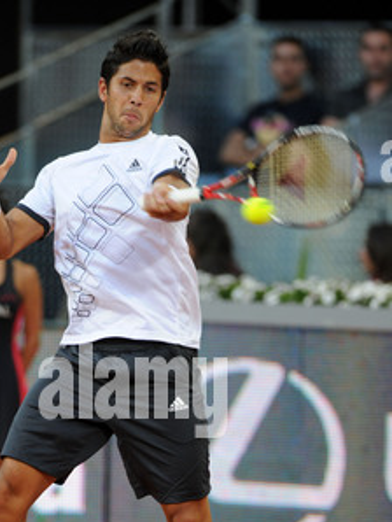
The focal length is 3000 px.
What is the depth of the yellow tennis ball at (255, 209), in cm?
891.4
